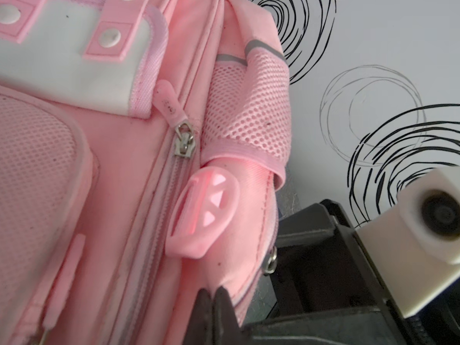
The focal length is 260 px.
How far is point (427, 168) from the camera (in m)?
0.501
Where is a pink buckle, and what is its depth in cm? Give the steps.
Position in the image: (206, 203)
Edges: (176, 201), (224, 229)
Apparent span = √((224 − 176)² + (229 − 201)²) = 56 px
Physical span ≈ 2.5 cm
Distance = focal length × physical span / apparent span = 260 × 2.5 / 56 = 11.6 cm
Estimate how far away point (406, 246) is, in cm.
13.8
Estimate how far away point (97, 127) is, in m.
0.137
